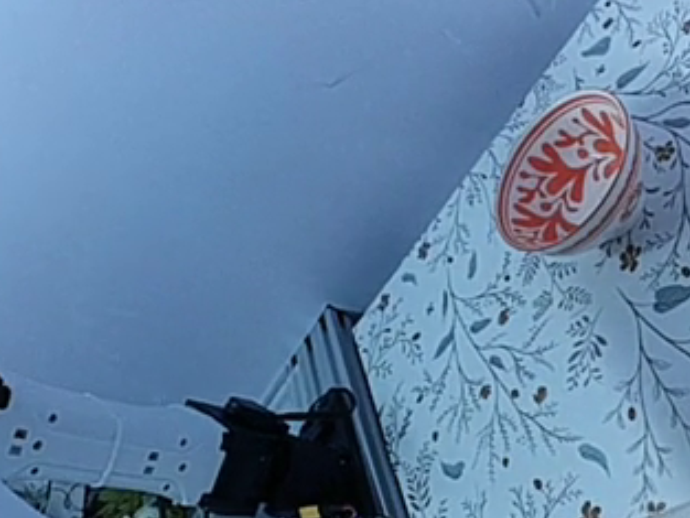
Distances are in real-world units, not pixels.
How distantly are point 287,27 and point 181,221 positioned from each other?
0.21m

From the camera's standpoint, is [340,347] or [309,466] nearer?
[309,466]

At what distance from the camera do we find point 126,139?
67.4cm

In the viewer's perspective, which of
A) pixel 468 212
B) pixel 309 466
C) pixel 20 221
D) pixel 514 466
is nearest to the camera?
pixel 514 466

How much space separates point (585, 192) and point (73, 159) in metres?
0.46

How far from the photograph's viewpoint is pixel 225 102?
0.67 m

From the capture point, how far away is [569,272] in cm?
48.9

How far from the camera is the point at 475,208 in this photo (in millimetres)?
626

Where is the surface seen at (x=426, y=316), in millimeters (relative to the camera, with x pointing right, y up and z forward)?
(68, -48, 626)

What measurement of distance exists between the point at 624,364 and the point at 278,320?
455mm

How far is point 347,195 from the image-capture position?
738 mm

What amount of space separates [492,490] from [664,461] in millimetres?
135

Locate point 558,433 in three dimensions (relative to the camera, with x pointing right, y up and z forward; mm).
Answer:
(129, -107, 437)

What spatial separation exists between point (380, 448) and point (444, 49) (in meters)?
0.36

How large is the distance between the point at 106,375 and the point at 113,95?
319mm

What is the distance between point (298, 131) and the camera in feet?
2.29

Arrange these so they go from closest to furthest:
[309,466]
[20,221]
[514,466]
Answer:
1. [514,466]
2. [309,466]
3. [20,221]

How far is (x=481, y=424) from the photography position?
0.50 m

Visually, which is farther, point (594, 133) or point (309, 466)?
point (309, 466)

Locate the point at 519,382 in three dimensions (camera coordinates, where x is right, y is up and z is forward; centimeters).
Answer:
(11.6, -8.3, 48.9)

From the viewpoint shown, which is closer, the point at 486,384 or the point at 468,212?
the point at 486,384

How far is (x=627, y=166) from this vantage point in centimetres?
40.2

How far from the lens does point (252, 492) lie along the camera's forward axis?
1.795 feet
